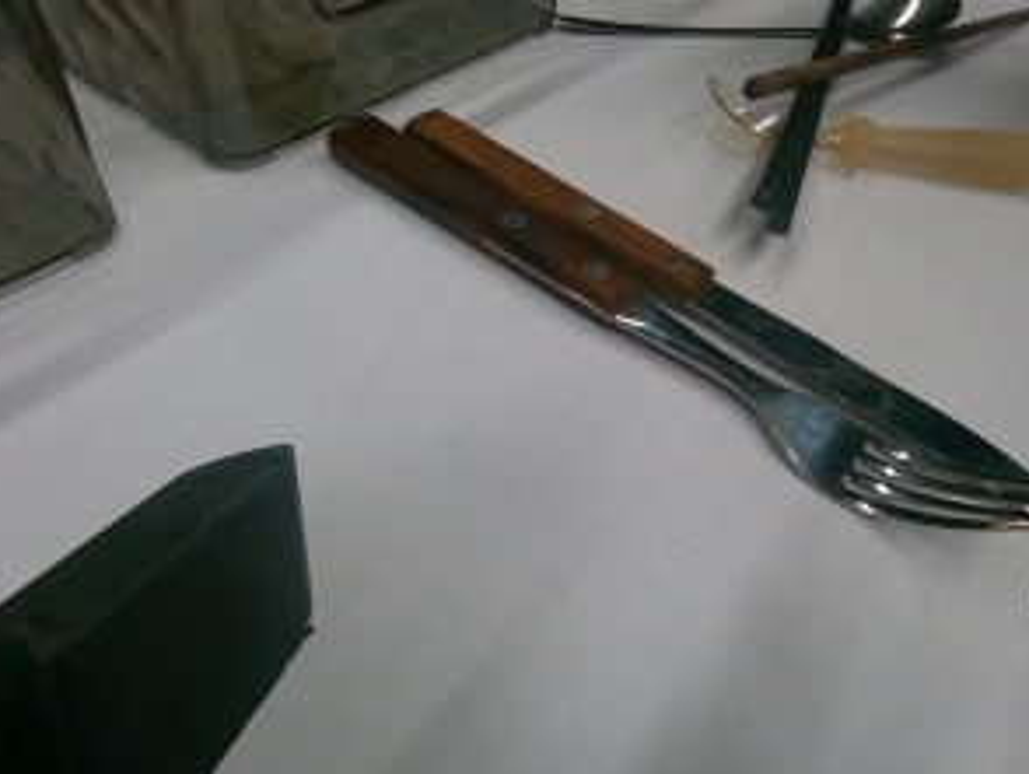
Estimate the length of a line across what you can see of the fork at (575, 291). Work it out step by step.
True size ≈ 19.0 cm
Endpoints: (331, 147), (976, 528)
Size in the image = √((976 − 331)² + (528 − 147)²) = 749 px
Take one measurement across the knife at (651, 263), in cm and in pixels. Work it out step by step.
True size ≈ 18.0 cm
Endpoints: (414, 119), (1006, 479)
Size in the image = √((1006 − 414)² + (479 − 119)²) = 693 px
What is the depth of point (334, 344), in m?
0.173
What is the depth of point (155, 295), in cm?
17.4
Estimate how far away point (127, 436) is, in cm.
15.0
